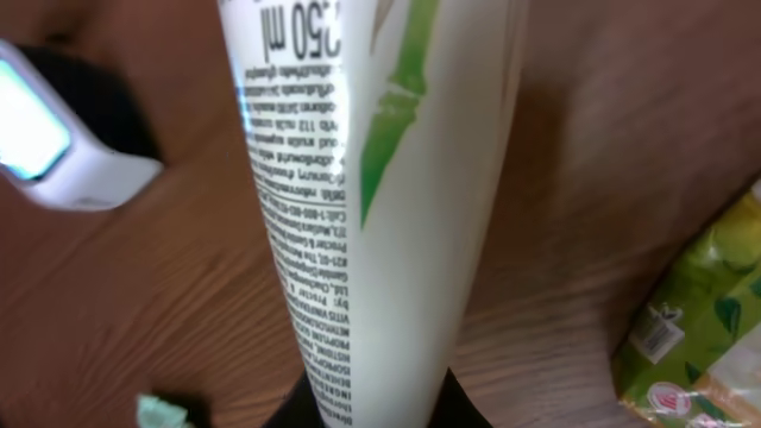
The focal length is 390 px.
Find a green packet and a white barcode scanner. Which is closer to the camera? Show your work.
Green packet: pixel (685, 364), depth ≈ 16.1 cm
White barcode scanner: pixel (80, 162), depth ≈ 29.4 cm
Depths: 16.1 < 29.4
Answer: green packet
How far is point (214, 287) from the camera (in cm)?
33.6
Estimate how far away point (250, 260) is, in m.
0.315
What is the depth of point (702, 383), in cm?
15.7
